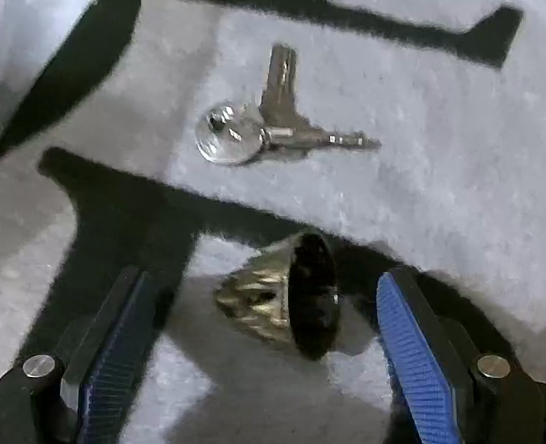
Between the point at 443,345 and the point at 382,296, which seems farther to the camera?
the point at 382,296

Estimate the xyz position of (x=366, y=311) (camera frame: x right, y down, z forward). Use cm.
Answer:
(2.6, 2.5, 12.3)

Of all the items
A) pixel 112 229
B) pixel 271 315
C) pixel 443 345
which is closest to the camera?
pixel 443 345

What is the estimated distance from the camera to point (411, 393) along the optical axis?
0.293 feet

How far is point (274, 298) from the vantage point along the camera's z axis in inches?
4.14

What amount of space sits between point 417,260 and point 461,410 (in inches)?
2.58

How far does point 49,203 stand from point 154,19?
100 mm

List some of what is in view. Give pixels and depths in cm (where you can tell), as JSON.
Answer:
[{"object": "ring", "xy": [267, 129]}, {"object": "brass-coloured ridged bell", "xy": [282, 304], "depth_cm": 10.3}]

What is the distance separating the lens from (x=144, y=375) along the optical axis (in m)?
0.115

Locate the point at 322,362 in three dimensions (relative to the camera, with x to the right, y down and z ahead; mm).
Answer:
(13, 38, 116)

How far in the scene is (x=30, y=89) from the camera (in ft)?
0.542

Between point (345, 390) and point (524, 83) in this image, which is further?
point (524, 83)

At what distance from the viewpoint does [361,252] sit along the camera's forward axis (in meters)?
0.132

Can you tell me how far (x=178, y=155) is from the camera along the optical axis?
0.492 feet

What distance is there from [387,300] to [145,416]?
7.0 centimetres

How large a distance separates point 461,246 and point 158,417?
0.101 m

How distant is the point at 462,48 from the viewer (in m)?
0.173

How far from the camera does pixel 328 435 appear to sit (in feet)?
0.350
